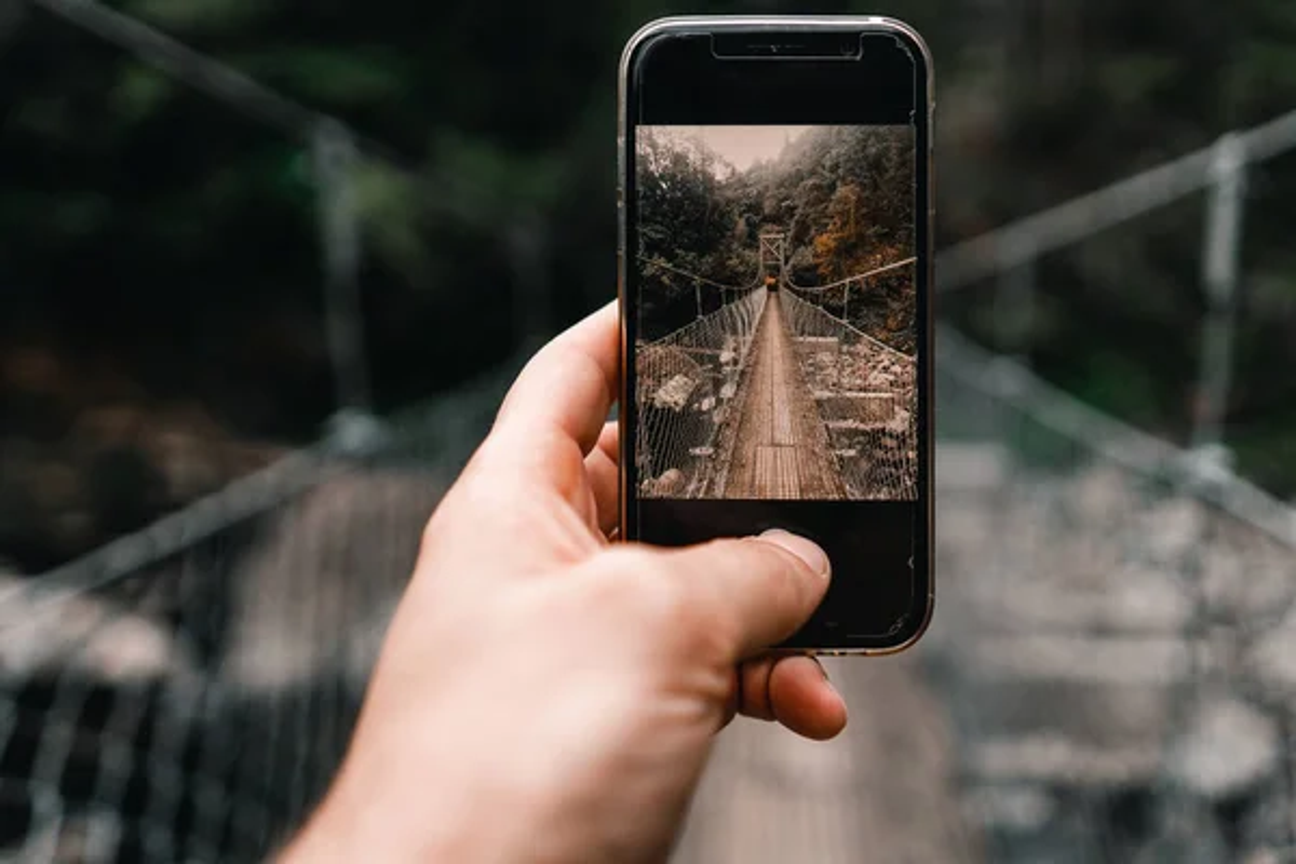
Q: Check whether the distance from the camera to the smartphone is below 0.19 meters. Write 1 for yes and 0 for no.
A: 0
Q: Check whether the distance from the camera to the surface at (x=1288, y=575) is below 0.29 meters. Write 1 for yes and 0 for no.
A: 0
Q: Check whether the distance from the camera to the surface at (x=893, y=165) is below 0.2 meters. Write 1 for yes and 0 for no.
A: 0
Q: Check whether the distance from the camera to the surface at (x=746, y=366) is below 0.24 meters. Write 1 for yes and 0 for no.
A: 0
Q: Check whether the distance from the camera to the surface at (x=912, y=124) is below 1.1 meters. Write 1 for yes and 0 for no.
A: 1
